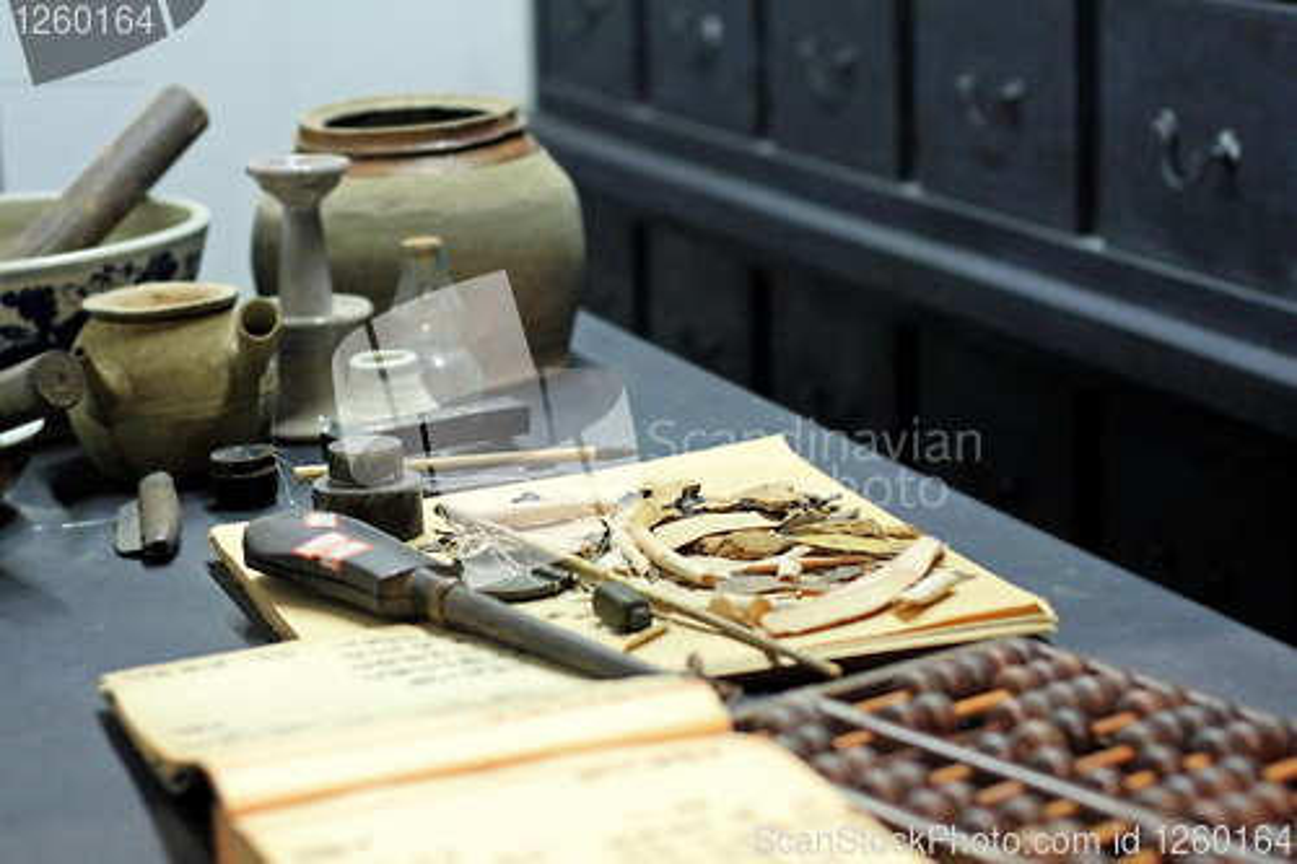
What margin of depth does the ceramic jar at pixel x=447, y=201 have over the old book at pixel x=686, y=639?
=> 0.35 meters
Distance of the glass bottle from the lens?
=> 1.33 meters
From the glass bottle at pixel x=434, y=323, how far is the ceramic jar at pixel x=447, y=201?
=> 0.09 meters
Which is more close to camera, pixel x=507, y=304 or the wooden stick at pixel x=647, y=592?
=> the wooden stick at pixel x=647, y=592
